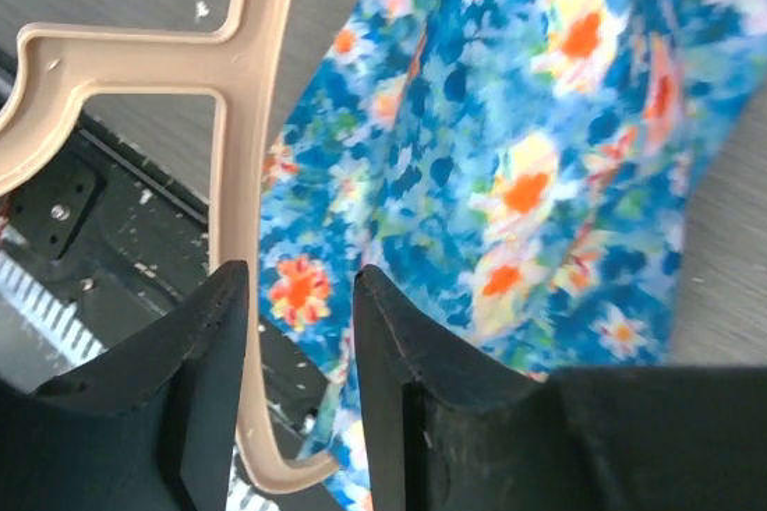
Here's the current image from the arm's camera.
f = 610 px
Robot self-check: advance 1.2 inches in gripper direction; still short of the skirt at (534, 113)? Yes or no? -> yes
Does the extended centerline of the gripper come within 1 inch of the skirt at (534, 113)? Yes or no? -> no
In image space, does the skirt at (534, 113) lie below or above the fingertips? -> above
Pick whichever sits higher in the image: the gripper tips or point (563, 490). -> the gripper tips
